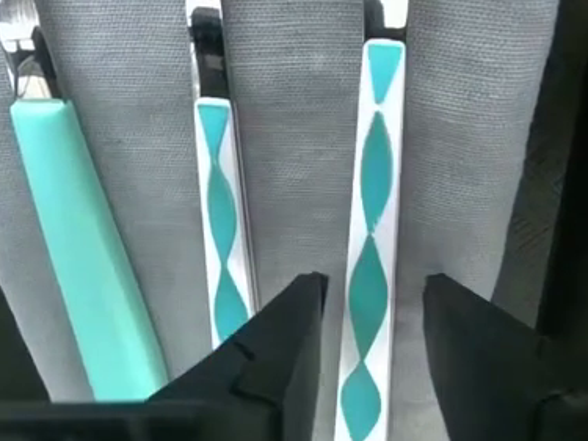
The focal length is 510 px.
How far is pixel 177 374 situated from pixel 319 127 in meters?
0.08

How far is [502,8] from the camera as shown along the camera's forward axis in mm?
79

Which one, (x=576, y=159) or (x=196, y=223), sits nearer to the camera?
(x=576, y=159)

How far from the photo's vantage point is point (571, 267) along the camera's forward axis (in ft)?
0.35

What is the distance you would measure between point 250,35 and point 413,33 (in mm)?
28

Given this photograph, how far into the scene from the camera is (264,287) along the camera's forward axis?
12.2cm

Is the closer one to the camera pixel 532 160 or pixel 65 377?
pixel 532 160

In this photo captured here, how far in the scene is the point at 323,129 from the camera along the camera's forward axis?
9.8cm

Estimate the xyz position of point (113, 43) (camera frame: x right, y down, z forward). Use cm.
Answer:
(-3.3, -3.3, 9.6)

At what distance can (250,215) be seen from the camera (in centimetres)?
11.1

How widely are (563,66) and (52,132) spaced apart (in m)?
0.10

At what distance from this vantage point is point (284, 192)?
4.21 inches

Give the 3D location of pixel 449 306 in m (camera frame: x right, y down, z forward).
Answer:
(0.027, 0.015, 0.086)

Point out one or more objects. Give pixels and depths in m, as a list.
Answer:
- napkin (134, 91): 0.101 m

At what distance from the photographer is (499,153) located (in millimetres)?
94

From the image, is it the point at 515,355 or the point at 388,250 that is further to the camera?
the point at 388,250

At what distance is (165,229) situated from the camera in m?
0.12

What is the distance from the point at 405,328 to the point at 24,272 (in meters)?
0.09
